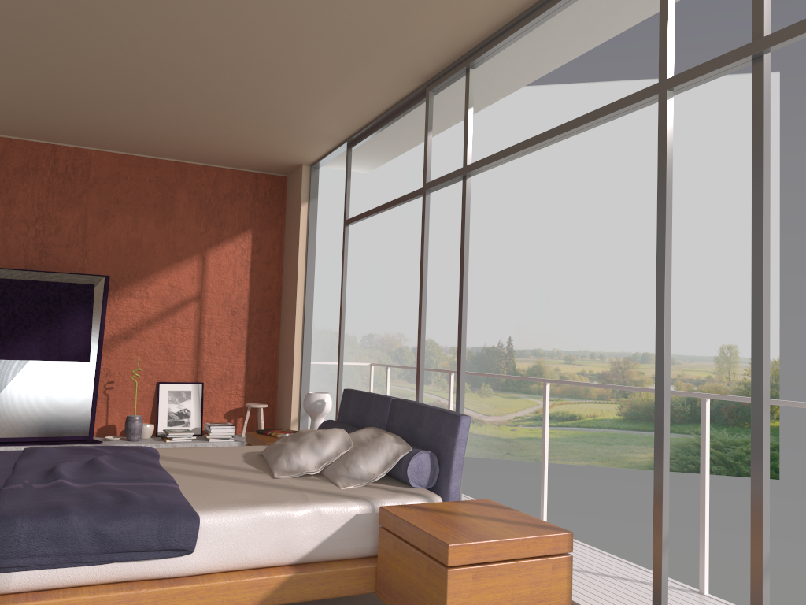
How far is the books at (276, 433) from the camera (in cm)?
536.8
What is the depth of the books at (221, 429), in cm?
708.1
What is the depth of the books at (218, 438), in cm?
707.5
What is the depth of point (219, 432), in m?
7.066
